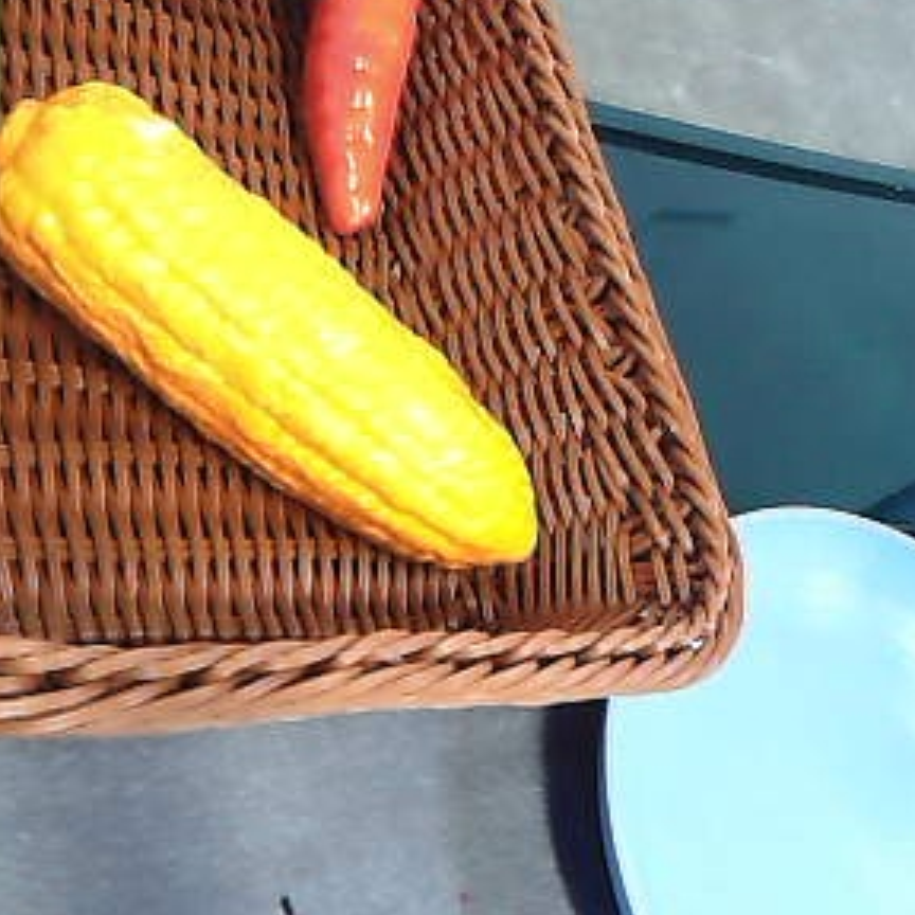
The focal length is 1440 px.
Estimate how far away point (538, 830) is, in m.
0.35
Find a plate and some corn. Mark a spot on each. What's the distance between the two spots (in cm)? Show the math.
Plate: pixel (837, 821), depth ≈ 40.4 cm
Corn: pixel (119, 217), depth ≈ 29.1 cm
Offset across the image ≈ 21.4 cm
Depth offset = 40.4 − 29.1 = 11.3 cm
Distance = √(offset across the image² + depth offset²) = √(21.4² + 11.3²) = 24.2 cm
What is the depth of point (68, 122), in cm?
29.0
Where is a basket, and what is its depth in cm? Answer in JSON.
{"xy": [11, 538], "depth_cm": 30.1}
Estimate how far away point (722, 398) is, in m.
0.46
